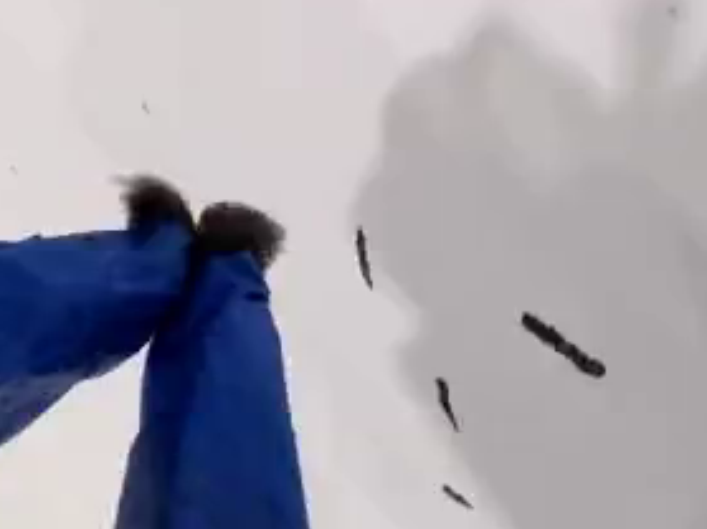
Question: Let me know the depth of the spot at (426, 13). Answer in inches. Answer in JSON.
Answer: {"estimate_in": 8.0}

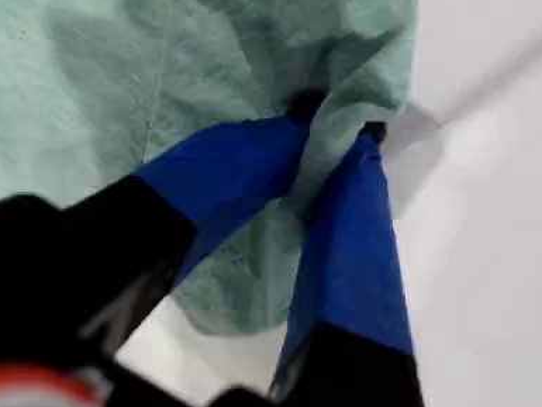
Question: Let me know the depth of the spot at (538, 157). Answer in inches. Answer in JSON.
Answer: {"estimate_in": 7.4}

